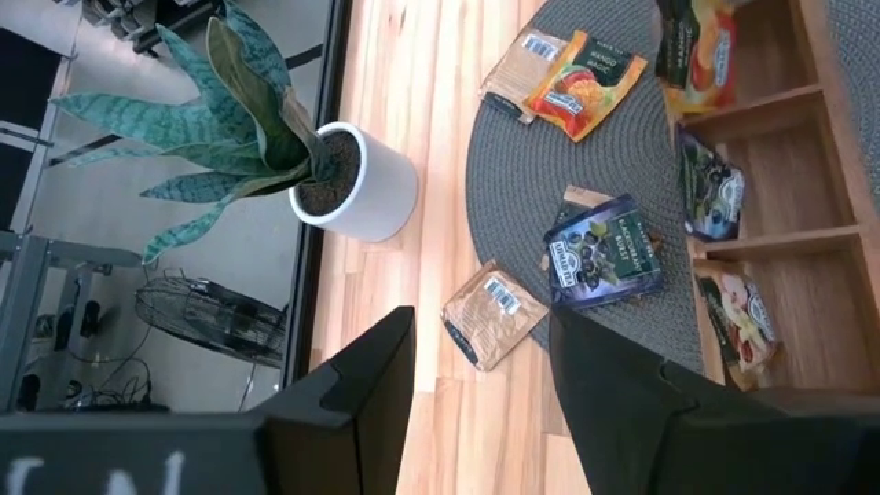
To grasp the orange tea sachet at (594, 74), the jaws have to slide right.
In the tool frame, the up-or-down offset from the tool line to the orange tea sachet at (594, 74) is 0.067 metres up.
The distance separating the barcode at (505, 300) from the fingertips is 0.233 metres.
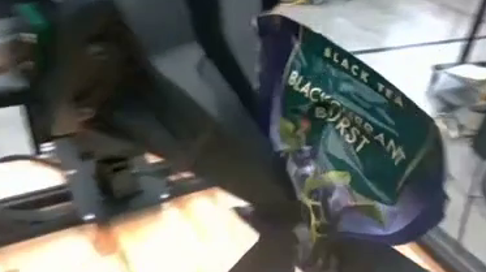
In the tool frame, the up-or-down offset from the tool line to the dark tea sachet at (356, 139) is 0.026 metres up.
